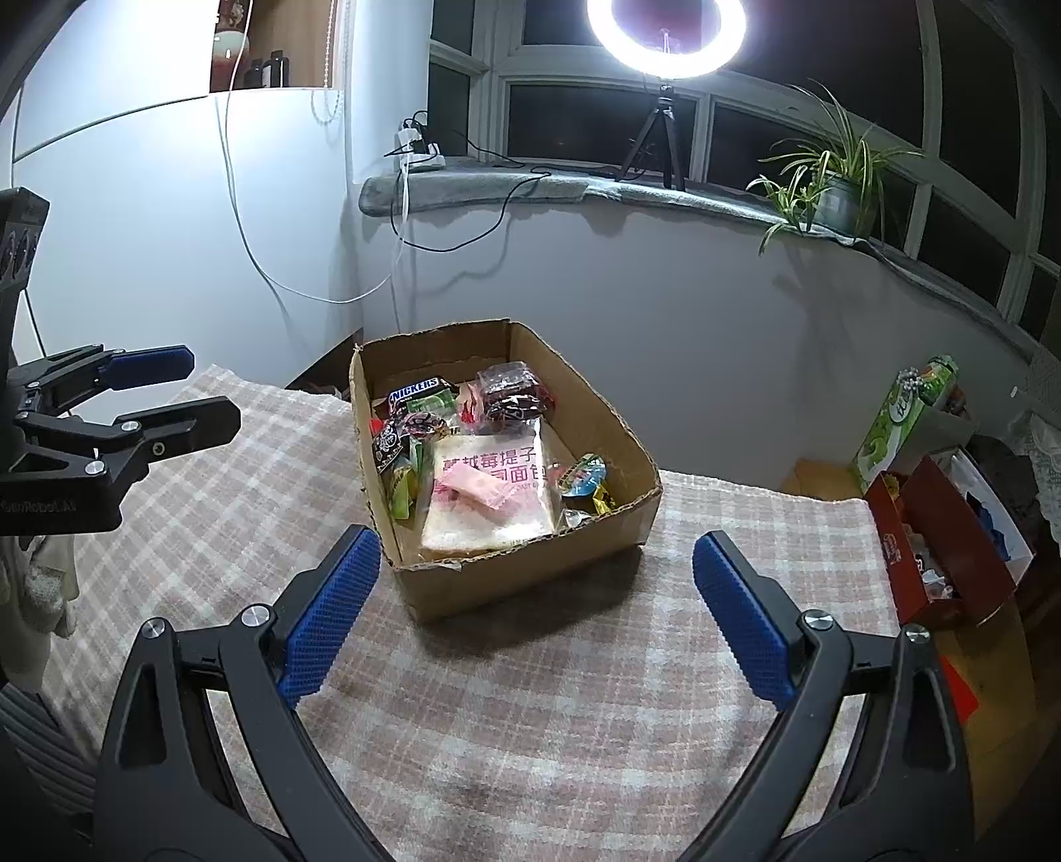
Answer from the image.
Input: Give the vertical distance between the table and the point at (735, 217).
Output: 6.8 in
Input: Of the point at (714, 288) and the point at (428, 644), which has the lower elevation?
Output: The point at (428, 644)
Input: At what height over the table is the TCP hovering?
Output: 4.9 in
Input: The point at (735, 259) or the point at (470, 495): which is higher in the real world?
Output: The point at (735, 259)
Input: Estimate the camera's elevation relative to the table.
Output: 9.1 in
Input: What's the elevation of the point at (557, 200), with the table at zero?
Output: 6.0 in
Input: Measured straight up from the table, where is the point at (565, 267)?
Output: 1.6 in
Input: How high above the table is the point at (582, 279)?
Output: 0.9 in
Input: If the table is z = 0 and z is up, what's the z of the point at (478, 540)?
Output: 1.5 in
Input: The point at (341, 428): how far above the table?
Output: 0.0 in
